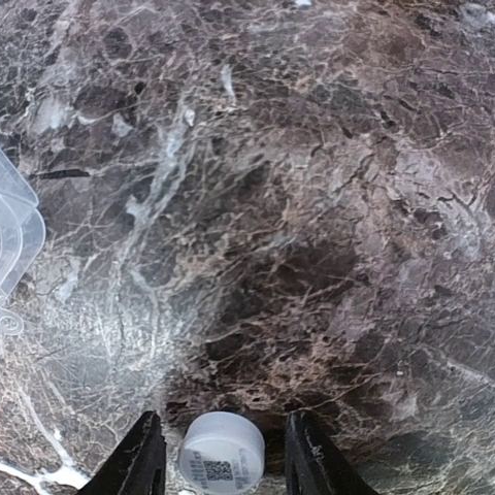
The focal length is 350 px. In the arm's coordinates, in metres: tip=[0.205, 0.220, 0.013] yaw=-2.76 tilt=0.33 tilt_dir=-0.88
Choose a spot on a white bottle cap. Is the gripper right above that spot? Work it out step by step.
White bottle cap: pixel (222, 451)
Spot straight below the gripper: (225, 427)
Gap right in the image ~ 0.000 m
Gap up in the image ~ -0.002 m
Image right, in the arm's axes = (cos(yaw), sin(yaw)) = (cos(-2.76), sin(-2.76)) = (-0.928, -0.372)
Image up, in the arm's axes = (-sin(yaw), cos(yaw)) = (0.372, -0.928)
Move = gap right * image right + gap up * image up = 0.000 * (-0.928, -0.372) + (-0.002) * (0.372, -0.928) = (-0.001, 0.002) m
Target = tip + move = (0.205, 0.220) + (-0.001, 0.002) = (0.204, 0.222) m
Length of the move = sqrt((-0.001)**2 + 0.002**2) = 0.002 m
Lined up (within 0.02 m)? 0.002 < 0.02, so yes
